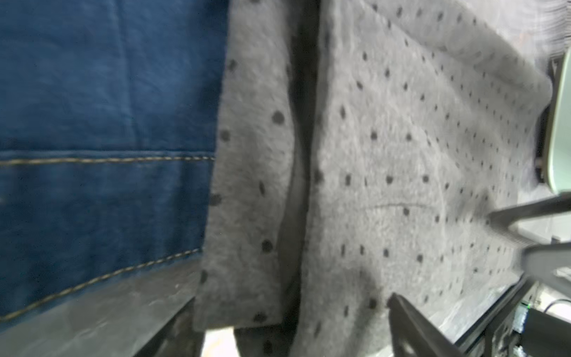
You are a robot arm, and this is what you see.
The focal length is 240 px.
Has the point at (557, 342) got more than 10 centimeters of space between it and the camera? yes
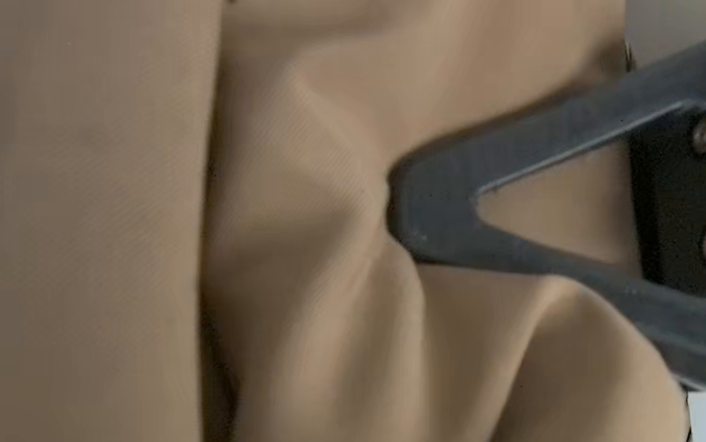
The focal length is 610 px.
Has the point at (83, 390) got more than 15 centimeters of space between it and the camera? no
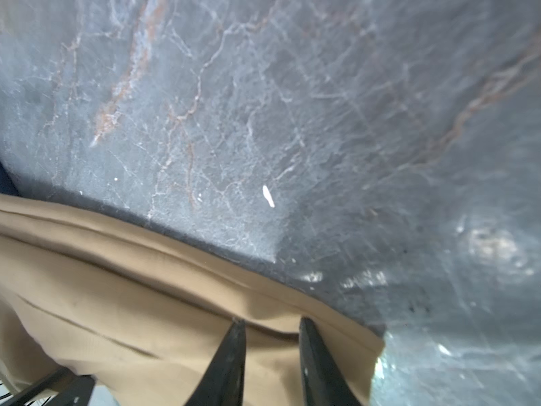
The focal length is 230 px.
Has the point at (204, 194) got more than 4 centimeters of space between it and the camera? yes
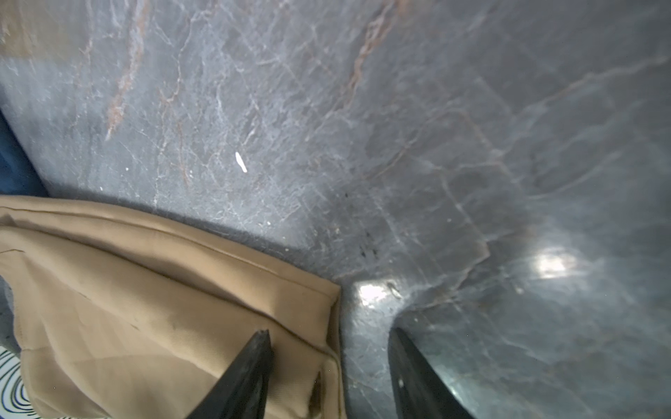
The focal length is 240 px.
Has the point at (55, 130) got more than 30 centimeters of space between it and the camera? no
